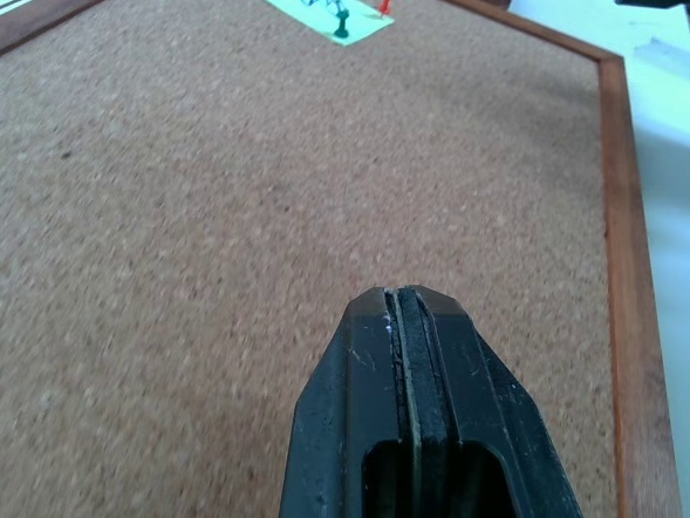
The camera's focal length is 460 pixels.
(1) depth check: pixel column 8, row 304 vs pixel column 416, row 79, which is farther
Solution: Pixel column 416, row 79.
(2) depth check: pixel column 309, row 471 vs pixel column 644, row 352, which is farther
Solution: Pixel column 644, row 352.
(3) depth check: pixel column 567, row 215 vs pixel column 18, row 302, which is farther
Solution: Pixel column 567, row 215.
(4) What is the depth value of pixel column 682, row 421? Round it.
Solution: 16 centimeters.
